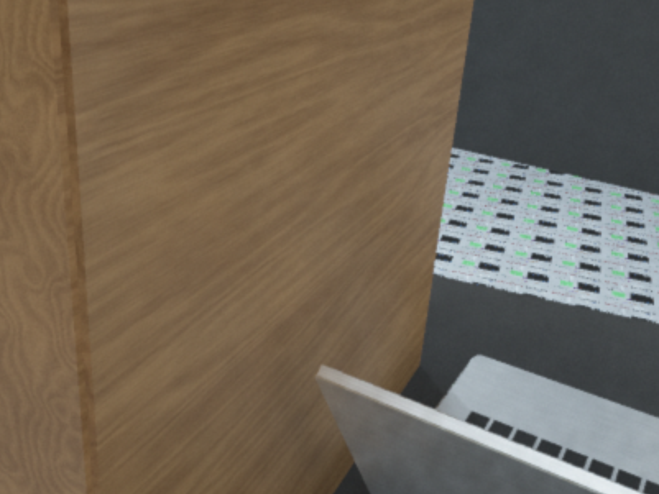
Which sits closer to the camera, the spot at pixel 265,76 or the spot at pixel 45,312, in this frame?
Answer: It looks like the spot at pixel 45,312 is nearer.
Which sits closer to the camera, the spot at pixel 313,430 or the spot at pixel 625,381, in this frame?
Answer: It looks like the spot at pixel 313,430 is nearer.
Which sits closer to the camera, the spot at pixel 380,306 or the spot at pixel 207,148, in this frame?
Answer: It looks like the spot at pixel 207,148 is nearer.
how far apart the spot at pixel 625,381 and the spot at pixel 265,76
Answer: roughly 54.0 centimetres
